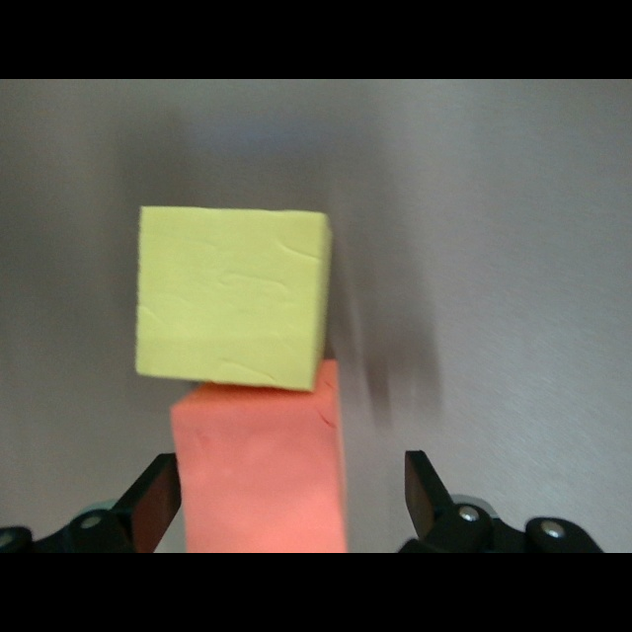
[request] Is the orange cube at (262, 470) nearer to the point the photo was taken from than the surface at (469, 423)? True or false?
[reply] true
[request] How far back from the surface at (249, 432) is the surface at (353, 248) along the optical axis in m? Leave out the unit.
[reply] 0.050
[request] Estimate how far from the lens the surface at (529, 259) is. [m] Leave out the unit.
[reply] 0.165
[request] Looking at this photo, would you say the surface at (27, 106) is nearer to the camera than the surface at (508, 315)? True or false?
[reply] false
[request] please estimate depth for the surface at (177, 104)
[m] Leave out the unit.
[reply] 0.193
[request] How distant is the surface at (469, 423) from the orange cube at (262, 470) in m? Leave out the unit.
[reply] 0.101
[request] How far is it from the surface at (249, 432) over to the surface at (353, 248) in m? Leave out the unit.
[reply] 0.096
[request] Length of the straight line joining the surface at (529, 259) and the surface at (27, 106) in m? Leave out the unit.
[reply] 0.275
